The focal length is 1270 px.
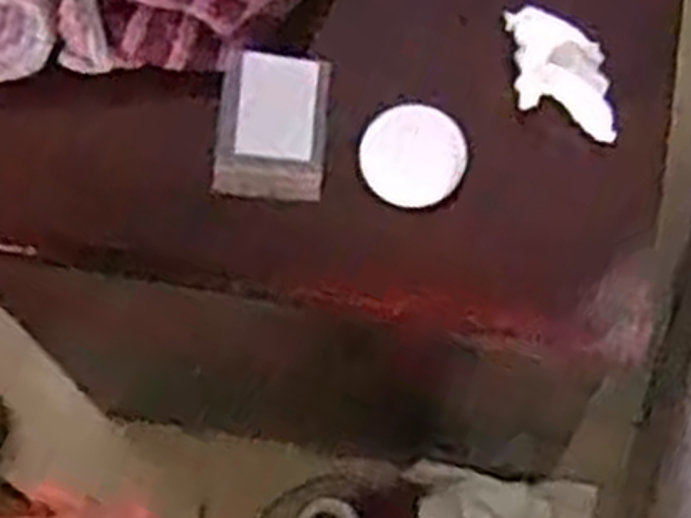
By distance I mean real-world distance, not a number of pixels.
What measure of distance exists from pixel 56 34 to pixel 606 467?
0.578 metres

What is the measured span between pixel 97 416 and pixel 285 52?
1.744ft

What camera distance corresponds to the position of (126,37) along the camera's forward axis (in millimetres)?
592

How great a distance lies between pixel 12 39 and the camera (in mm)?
587

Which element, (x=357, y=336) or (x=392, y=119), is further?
(x=357, y=336)

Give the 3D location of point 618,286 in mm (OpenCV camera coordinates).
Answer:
(126, 13, 579)

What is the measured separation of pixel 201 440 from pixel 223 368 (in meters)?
0.219

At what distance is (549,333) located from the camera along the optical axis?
564 mm

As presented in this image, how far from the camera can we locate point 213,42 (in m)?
0.596

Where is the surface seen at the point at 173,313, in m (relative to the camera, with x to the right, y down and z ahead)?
(-0.109, 0.034, 0.808)

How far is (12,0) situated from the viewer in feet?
1.888

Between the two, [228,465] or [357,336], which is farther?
[228,465]

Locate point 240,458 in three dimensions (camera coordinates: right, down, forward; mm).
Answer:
(-85, 161, 1028)

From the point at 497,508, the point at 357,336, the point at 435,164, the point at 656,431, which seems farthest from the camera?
the point at 497,508

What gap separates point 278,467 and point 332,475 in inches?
1.74

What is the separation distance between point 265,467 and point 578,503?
0.823ft

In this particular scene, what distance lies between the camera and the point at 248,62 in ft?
1.961

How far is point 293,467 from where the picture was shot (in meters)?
1.020

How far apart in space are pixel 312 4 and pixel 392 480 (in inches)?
19.63

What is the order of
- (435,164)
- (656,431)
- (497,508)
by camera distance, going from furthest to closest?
(497,508) → (656,431) → (435,164)

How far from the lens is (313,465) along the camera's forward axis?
3.342 feet

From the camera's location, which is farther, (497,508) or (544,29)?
(497,508)

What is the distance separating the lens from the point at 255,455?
1.027 m
